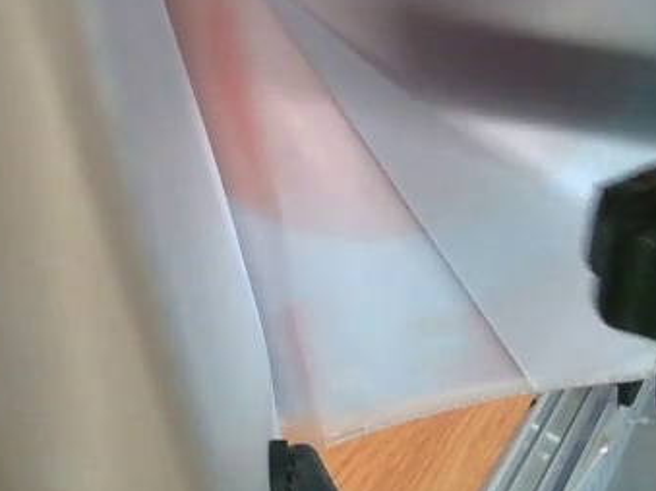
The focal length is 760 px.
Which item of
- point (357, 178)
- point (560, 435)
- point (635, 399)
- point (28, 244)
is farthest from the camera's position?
point (635, 399)

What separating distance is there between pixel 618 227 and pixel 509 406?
221mm

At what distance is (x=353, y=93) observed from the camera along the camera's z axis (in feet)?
0.299

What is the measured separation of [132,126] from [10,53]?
17 mm

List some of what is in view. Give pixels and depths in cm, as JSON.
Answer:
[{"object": "sleeve", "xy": [248, 126], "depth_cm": 9.3}]

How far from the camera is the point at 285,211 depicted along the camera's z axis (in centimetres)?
9.9

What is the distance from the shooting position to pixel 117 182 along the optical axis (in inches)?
3.27

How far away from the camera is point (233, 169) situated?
0.096 meters

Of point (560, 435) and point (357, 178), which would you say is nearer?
point (357, 178)

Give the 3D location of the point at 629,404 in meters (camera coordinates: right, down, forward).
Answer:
(0.152, 0.081, 0.406)

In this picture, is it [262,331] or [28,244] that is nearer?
[28,244]

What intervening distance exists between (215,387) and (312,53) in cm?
4.7

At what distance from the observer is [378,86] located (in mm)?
90

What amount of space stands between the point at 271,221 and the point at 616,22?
0.046 meters

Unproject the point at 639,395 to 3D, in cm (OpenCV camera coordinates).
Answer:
(17.1, 8.3, 44.2)

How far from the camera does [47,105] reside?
7.3 centimetres

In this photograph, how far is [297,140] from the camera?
3.70 inches

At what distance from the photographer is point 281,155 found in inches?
3.74
